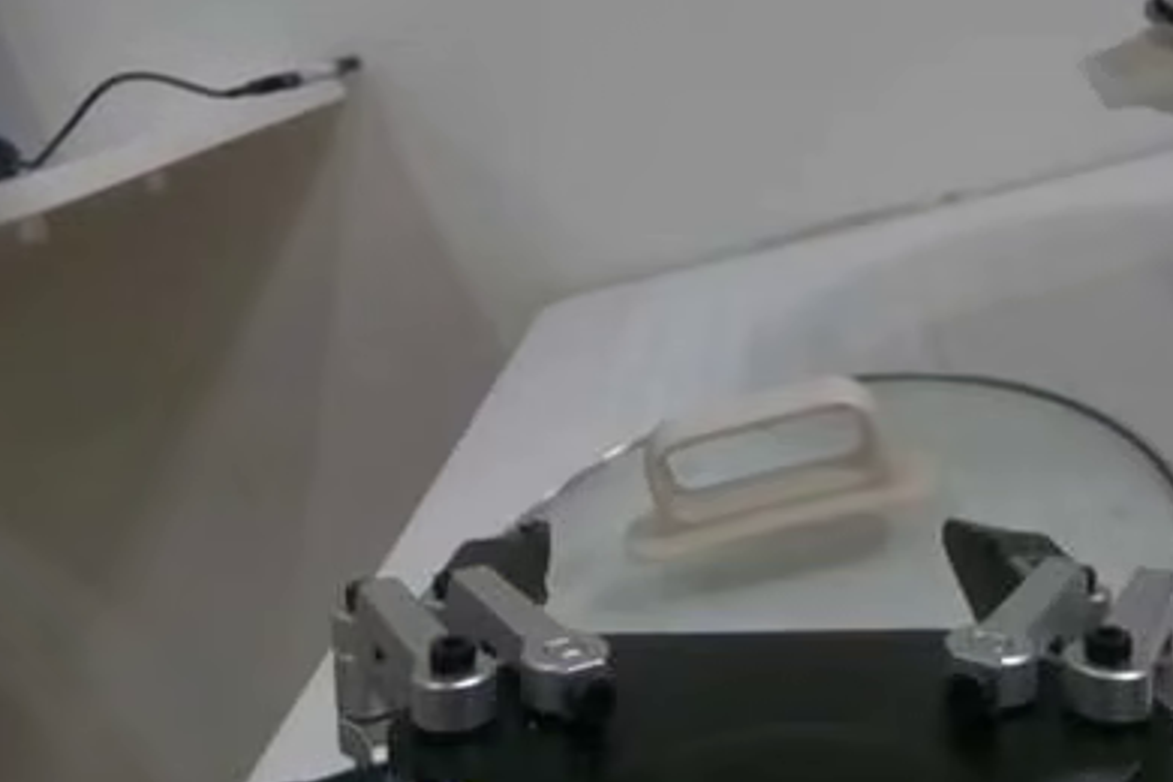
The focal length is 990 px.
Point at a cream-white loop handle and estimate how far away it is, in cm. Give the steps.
Location: (798, 479)
Opposite edges: (755, 399), (775, 502)
Span in the image = √((775 − 755)² + (502 − 399)²) = 105 px
Actual span ≈ 4.0 cm
Depth = focal length × actual span ÷ span in the image = 990 × 4.0 ÷ 105 = 37.7 cm
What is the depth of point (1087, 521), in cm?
34.9
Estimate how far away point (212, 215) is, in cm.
78.1
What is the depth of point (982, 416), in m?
0.434
